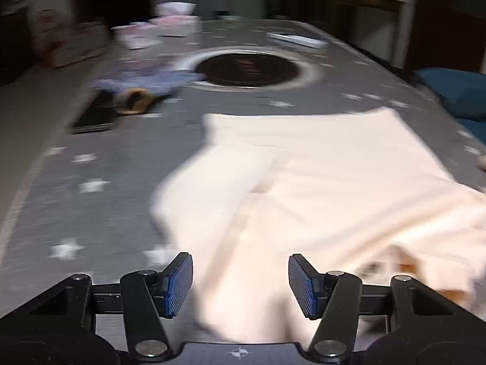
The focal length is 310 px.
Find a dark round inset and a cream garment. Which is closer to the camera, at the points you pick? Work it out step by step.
Dark round inset: at (250, 68), depth ≈ 61.7 cm
Cream garment: at (326, 184), depth ≈ 31.4 cm
Depths: 31.4 < 61.7
Answer: cream garment
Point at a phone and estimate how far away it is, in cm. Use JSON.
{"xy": [95, 116], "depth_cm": 43.3}
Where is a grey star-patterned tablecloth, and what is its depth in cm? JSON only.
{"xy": [82, 159], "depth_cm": 35.7}
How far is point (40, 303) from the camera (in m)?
0.068
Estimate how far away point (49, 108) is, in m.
2.055
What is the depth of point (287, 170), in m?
0.330
